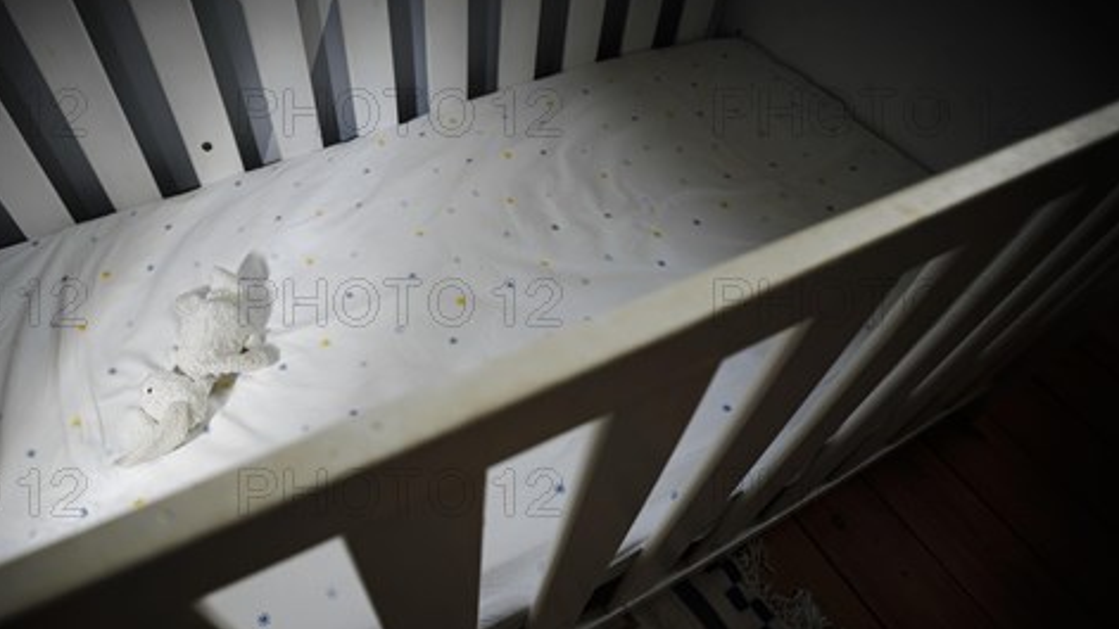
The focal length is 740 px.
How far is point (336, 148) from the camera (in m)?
1.08
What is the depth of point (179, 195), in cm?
102.2
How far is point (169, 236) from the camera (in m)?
0.96
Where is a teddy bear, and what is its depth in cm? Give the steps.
Pixel: (203, 359)
Edge pixels: (131, 464), (267, 264)
Size in pixels = sqrt((267 - 131)^2 + (464 - 264)^2) = 242 px
Physical size ≈ 26.6 cm
Distance from the camera = focal length * physical size / size in pixels = 740 * 26.6 / 242 = 81.3 cm
